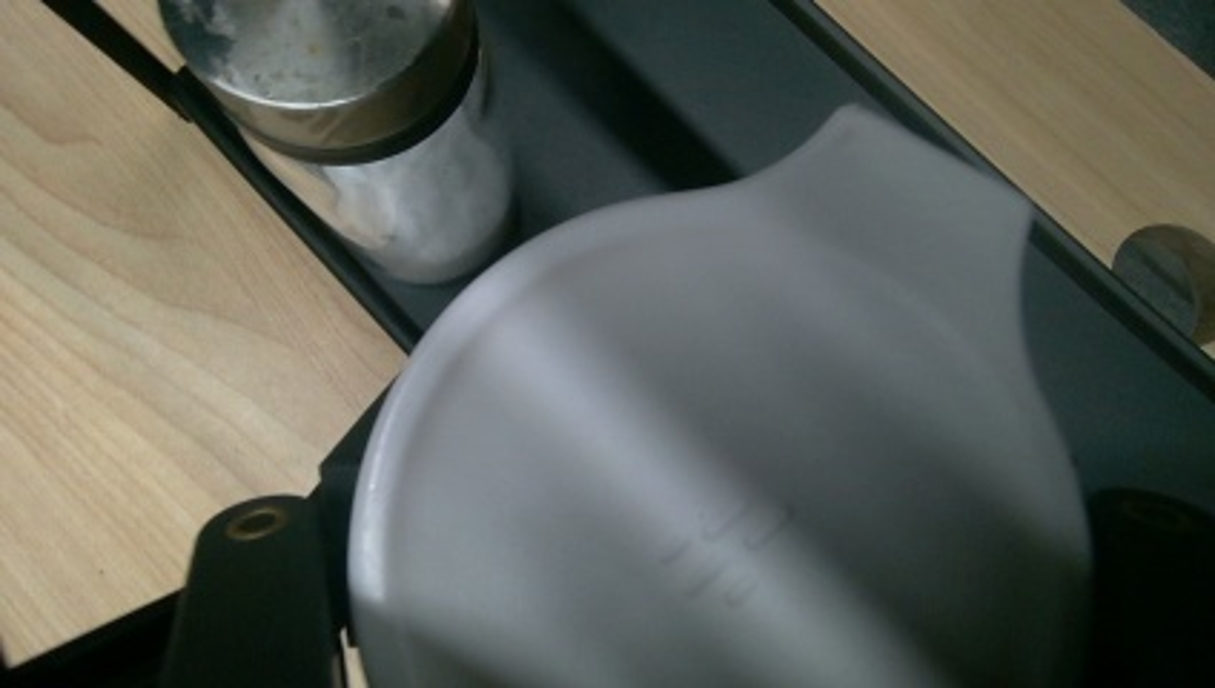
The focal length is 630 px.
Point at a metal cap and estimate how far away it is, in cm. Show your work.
Position in the image: (339, 75)
Endpoints: (204, 81), (468, 81)
Size in pixels = 468 - 204 = 264 px
Real size ≈ 5.7 cm
Depth = focal length · real size / size in pixels = 630 · 5.7 / 264 = 13.6 cm
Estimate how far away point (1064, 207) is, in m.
0.295
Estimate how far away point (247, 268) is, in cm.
26.4
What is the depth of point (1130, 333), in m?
0.284
